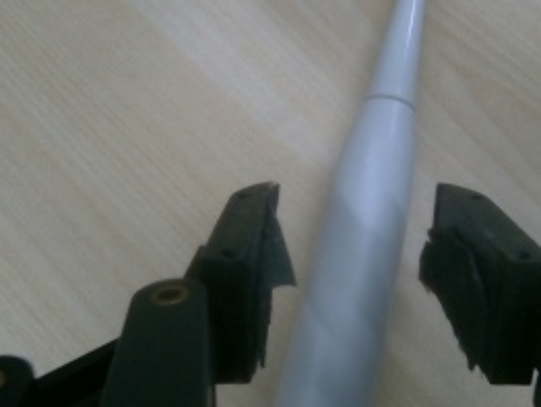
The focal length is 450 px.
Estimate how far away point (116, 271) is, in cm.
14.2
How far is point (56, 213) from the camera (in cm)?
14.6
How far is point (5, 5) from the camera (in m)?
0.16
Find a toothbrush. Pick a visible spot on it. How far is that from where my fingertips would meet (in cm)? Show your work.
Where the fingertips would meet: pixel (348, 214), depth ~ 11.2 cm
Toothbrush: pixel (333, 360), depth ~ 11.4 cm
Ahead = object depth - fingertip depth = 11.4 - 11.2 = 0.2 cm
Right of the fingertips ~ -0.4 cm
Down from the fingertips ~ 3.7 cm
Straight-line distance = sqrt(ahead**2 + right**2 + down**2) = sqrt(0.2**2 + (-0.4)**2 + 3.7**2) = 3.7 cm
